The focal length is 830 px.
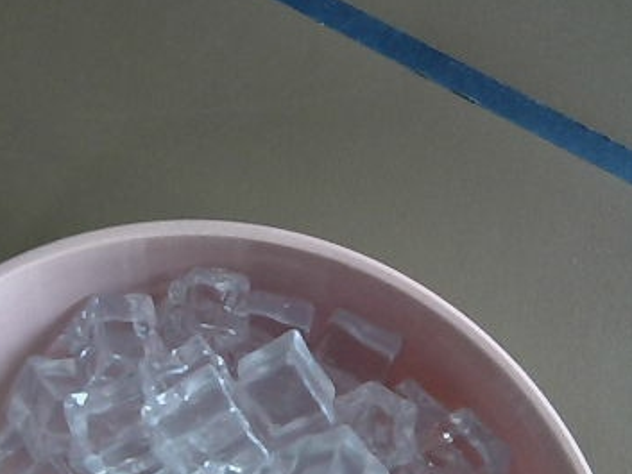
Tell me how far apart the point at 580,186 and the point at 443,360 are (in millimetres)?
95

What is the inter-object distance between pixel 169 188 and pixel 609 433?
0.571ft

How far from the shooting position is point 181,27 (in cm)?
29.1

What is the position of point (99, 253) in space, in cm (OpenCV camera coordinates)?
(-5.2, 0.4, 19.7)

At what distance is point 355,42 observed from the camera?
288mm

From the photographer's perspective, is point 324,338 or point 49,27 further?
point 49,27

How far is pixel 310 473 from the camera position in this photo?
0.705 feet

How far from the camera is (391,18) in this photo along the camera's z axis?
28.8 cm

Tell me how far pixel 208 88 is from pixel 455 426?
0.142 meters

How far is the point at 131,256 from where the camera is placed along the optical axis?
0.679 feet

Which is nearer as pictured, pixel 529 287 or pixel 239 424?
pixel 239 424

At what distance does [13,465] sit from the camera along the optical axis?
0.794 feet

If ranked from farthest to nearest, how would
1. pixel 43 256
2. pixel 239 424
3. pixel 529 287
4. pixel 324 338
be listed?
pixel 529 287 > pixel 324 338 > pixel 239 424 > pixel 43 256

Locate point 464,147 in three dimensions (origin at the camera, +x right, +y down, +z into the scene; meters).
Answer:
(0.051, -0.030, 0.285)

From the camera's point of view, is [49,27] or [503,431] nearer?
[503,431]

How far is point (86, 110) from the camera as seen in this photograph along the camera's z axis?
11.51 inches

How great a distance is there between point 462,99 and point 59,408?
16.5 cm

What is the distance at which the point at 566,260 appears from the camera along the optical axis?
28.3 centimetres

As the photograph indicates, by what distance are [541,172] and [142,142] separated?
0.452 ft

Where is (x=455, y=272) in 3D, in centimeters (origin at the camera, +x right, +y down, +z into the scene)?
(4.8, 1.2, 28.5)

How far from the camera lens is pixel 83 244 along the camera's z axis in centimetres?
19.1

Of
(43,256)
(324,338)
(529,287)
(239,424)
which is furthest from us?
(529,287)

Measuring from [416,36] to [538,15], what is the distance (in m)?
0.041
